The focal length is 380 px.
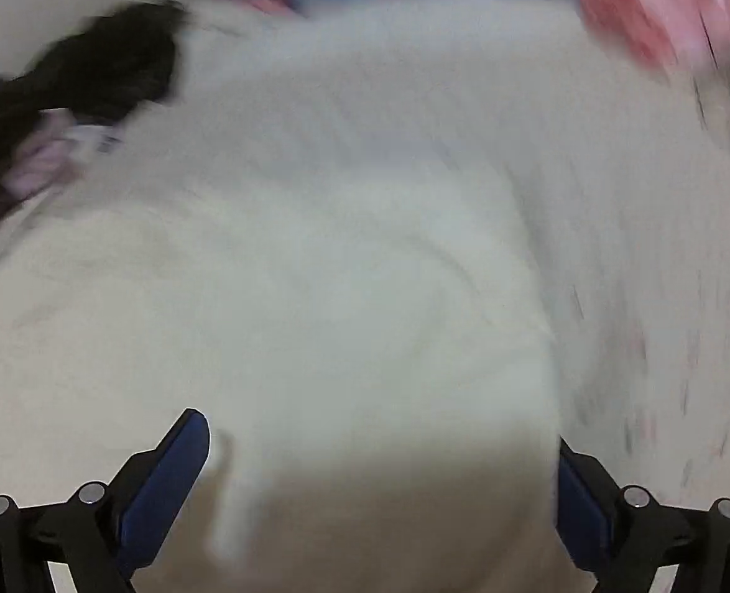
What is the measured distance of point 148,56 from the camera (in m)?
0.637

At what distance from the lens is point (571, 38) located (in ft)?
1.878

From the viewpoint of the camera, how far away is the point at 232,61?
0.757 metres

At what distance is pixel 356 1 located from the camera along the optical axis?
29.97 inches

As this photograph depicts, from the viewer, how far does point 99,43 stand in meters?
0.573

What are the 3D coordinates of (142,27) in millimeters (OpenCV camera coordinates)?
(-519, -642, 620)

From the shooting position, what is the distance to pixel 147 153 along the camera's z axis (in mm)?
558

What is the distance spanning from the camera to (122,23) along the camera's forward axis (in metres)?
0.590

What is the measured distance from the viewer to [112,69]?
0.602 m

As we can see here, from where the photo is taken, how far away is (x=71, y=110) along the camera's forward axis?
1.904 ft

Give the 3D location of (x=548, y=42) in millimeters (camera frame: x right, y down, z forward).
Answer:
(365, -509, 573)
